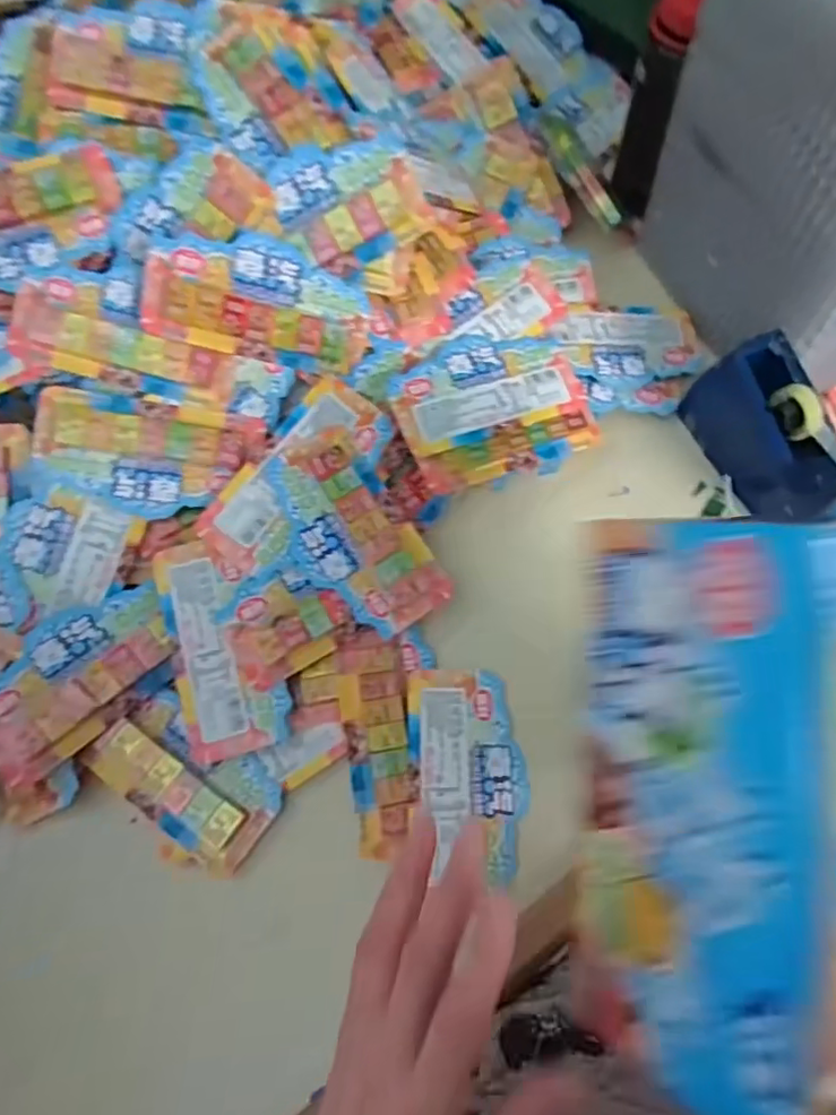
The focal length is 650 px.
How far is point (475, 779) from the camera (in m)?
0.426
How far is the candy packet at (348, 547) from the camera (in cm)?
45.1
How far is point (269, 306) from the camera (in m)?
0.436
